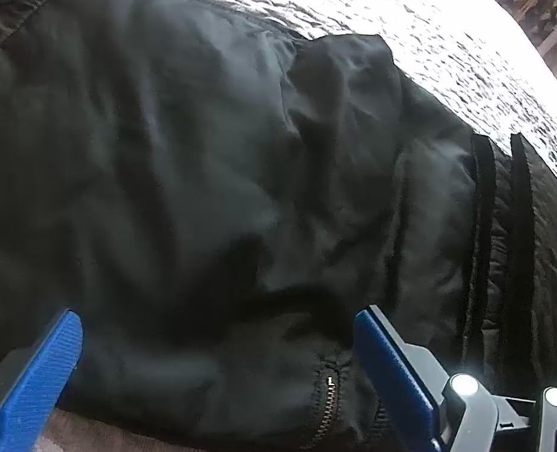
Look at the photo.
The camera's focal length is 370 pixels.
Estimate depth: point column 461, row 115. (in cm) Roughly is fine.
Maybe 34 cm.
How long would a straight line from point column 504, row 143 to point column 262, row 253 be (cm)? Roughly is fine.
Looks like 36 cm.
Less than 10 cm between the lens and point column 476, row 367?
nope
